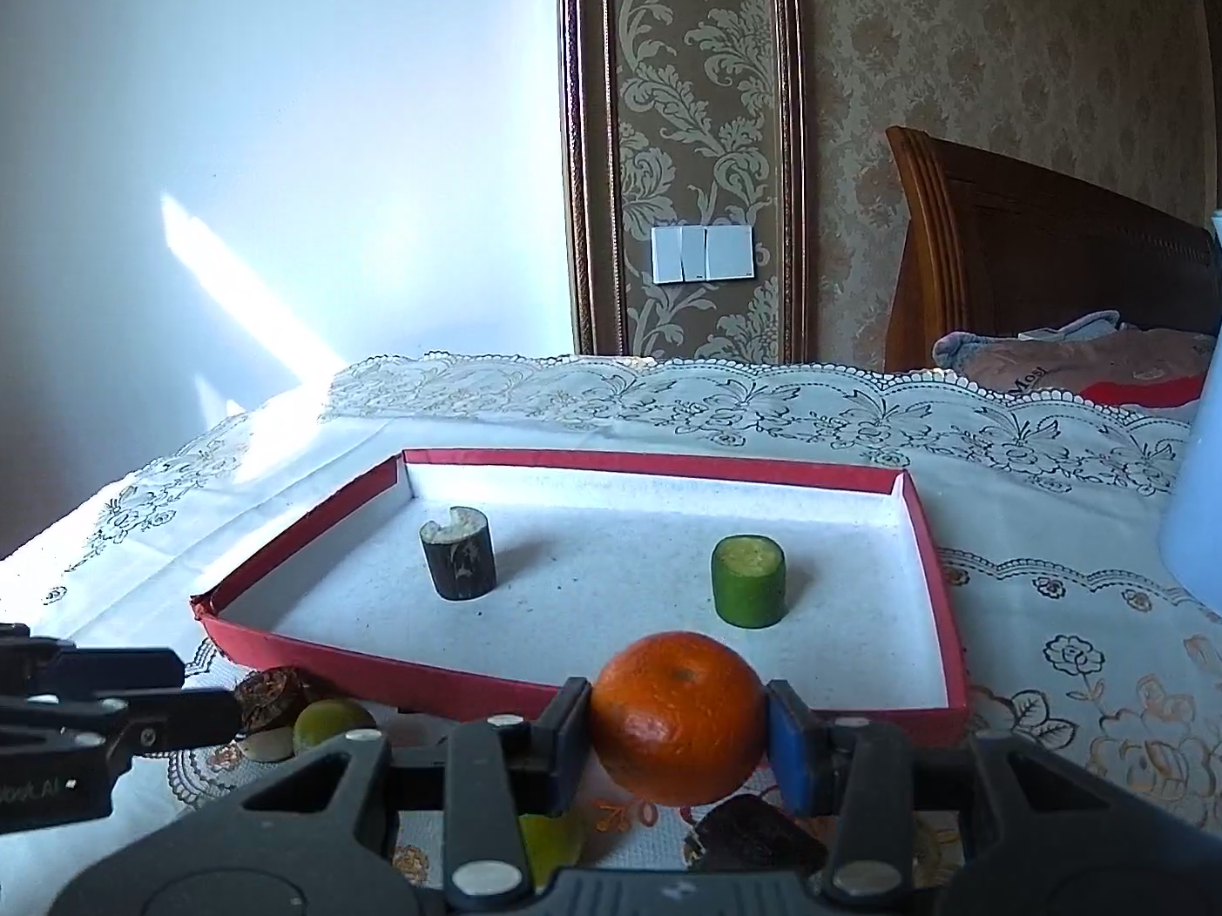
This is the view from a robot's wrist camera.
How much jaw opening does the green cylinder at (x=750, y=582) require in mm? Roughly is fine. 31
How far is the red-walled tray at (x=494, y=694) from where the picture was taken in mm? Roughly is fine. 208
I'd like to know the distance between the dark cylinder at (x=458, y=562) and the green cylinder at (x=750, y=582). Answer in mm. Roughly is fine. 135
